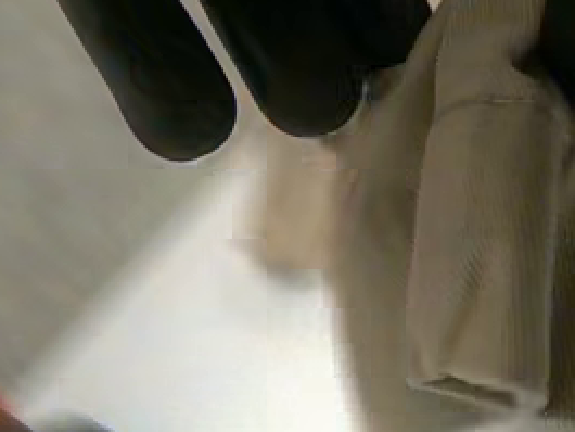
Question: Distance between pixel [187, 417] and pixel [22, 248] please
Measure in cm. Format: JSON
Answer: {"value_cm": 31.5}

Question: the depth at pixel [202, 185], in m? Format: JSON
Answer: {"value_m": 0.736}

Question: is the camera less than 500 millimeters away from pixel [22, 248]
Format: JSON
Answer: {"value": false}

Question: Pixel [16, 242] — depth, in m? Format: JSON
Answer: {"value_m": 0.705}

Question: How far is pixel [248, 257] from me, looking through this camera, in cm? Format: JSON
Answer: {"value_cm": 55.1}

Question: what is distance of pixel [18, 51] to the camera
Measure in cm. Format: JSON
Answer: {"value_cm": 68.1}

